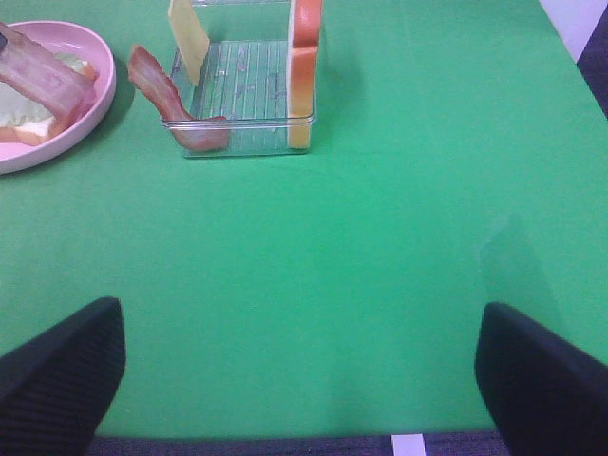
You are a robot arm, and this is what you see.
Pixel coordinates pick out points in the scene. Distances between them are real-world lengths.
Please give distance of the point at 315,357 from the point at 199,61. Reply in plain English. Close to 12.7 inches.
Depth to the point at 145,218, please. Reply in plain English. It's about 15.5 inches away.
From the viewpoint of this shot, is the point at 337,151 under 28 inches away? Yep.
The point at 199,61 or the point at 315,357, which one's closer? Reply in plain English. The nearer one is the point at 315,357.
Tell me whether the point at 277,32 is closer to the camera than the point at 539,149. Nope.
